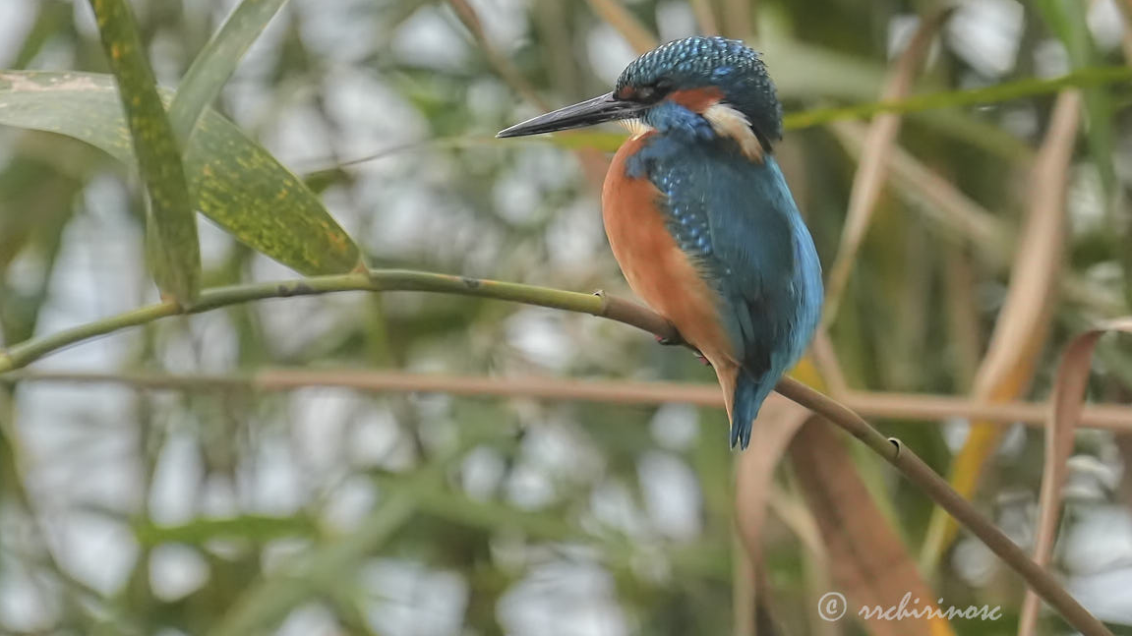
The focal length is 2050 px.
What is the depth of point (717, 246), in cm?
58.2
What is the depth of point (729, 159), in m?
0.61
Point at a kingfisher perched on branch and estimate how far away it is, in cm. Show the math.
Pixel: (707, 210)
Edges: (654, 52), (744, 444)
Size in the image = √((744 − 654)² + (444 − 52)²) = 402 px
Physical size ≈ 11.7 cm
Depth = focal length × physical size ÷ size in the image = 2050 × 11.7 ÷ 402 = 59.7 cm
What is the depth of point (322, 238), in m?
0.49
